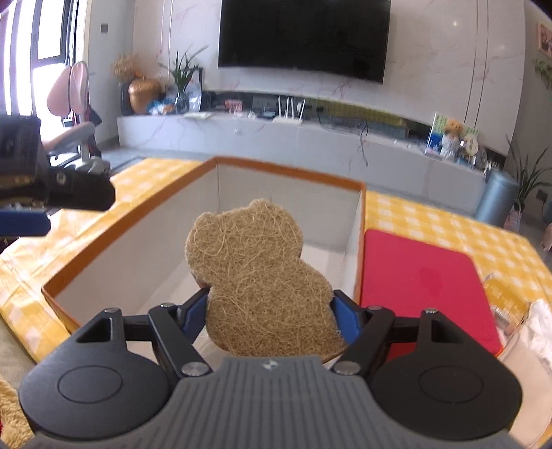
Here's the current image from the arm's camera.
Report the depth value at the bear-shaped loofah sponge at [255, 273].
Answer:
Estimated at 12.2 cm.
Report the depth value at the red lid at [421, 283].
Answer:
Estimated at 15.8 cm.
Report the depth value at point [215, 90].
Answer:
Estimated at 174.7 cm.
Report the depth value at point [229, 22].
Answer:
Estimated at 133.6 cm.
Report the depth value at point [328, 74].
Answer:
Estimated at 139.6 cm.
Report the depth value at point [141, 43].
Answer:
Estimated at 161.8 cm.
